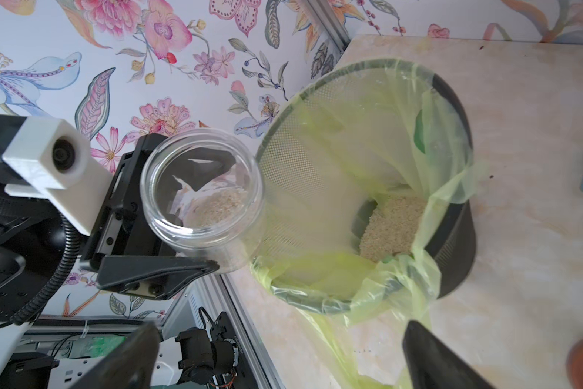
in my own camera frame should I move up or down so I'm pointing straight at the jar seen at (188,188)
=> Up
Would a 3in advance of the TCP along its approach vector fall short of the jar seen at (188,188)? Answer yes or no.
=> Yes
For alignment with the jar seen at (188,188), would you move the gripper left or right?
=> Left
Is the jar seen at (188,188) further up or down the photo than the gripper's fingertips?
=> Up
